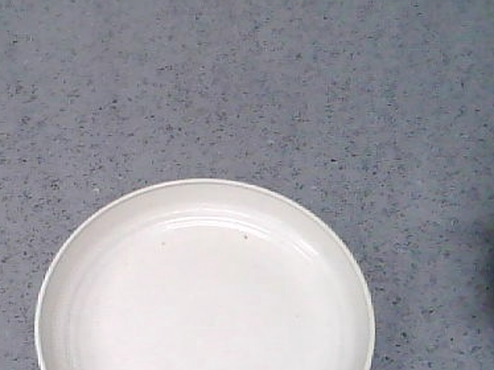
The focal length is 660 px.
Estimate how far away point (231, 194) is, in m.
0.434
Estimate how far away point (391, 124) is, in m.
0.508
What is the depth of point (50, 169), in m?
0.470
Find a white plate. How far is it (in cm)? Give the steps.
Location: (206, 325)
Endpoints: (35, 331), (374, 331)
Size in pixels = 374 - 35 = 339 px
Actual size ≈ 19.4 cm
Distance from the camera = focal length × actual size / size in pixels = 660 × 19.4 / 339 = 37.8 cm
